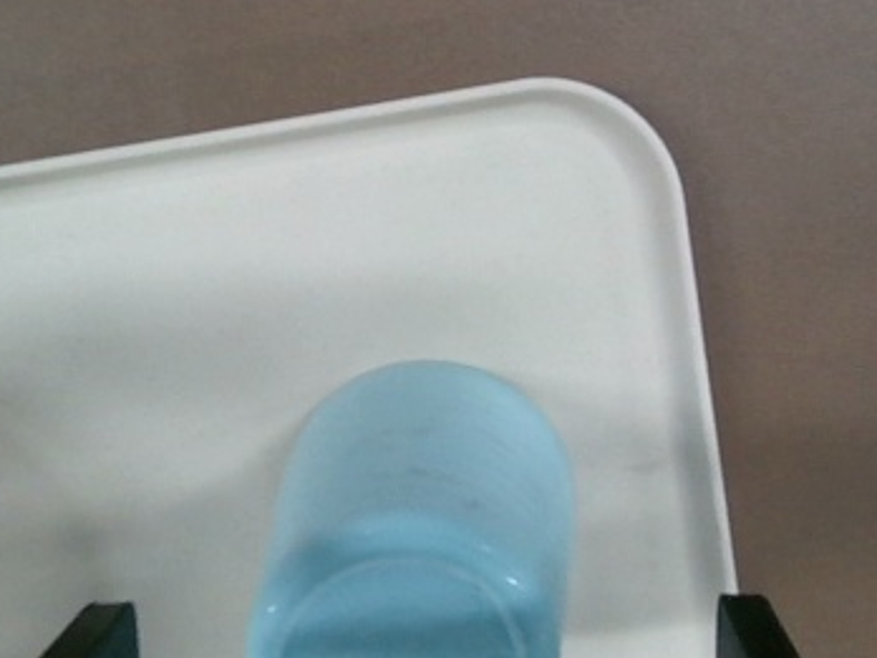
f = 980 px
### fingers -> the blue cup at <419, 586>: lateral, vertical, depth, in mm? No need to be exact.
left by 2 mm, then up by 5 mm, then forward by 2 mm

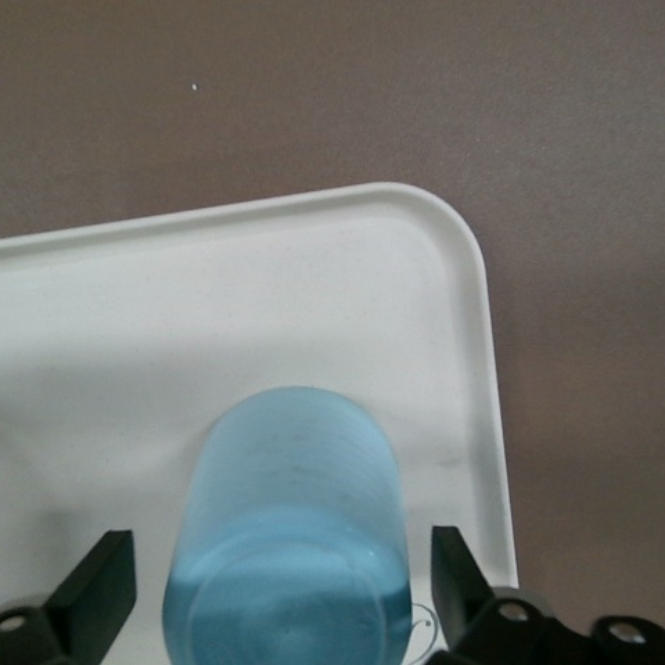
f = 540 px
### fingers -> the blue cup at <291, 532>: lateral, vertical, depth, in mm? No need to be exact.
right by 5 mm, then up by 25 mm, then back by 48 mm

